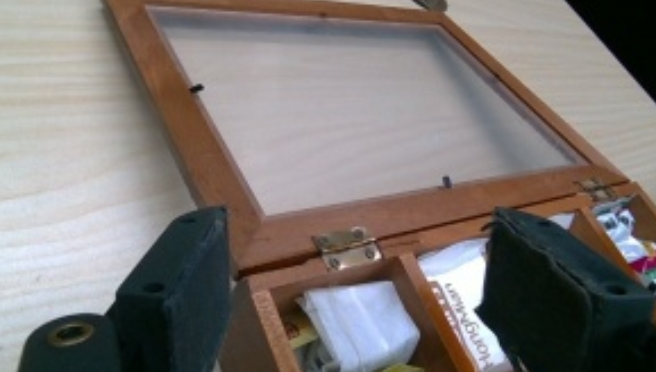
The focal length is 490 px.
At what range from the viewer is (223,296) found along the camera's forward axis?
91 mm

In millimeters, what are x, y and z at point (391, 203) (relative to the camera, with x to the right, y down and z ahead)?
(27, 7, 209)

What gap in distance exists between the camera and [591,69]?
51.3 cm

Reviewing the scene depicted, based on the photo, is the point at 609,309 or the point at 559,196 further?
the point at 559,196

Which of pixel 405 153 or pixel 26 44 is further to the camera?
pixel 405 153

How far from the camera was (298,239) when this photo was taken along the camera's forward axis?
0.576 ft

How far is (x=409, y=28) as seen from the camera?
1.229 feet

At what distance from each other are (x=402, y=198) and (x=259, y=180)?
0.243 feet

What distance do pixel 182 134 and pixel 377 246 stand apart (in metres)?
0.089

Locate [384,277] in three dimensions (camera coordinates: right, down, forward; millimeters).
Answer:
(22, 36, 190)

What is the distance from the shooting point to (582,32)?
1.841 ft

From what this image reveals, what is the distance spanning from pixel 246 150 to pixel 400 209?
90 millimetres

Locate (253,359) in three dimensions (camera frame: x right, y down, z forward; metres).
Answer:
(-0.024, 0.057, 0.157)

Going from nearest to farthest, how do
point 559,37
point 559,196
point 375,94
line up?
1. point 559,196
2. point 375,94
3. point 559,37

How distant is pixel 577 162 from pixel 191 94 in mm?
227

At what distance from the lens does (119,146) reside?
22.4 cm

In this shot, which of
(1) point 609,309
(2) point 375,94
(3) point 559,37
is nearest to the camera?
(1) point 609,309

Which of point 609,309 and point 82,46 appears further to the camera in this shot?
point 82,46

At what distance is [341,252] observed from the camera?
0.585 ft

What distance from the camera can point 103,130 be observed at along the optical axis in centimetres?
22.6

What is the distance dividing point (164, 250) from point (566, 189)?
0.242 metres

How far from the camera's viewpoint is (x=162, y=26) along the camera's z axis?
0.268 meters
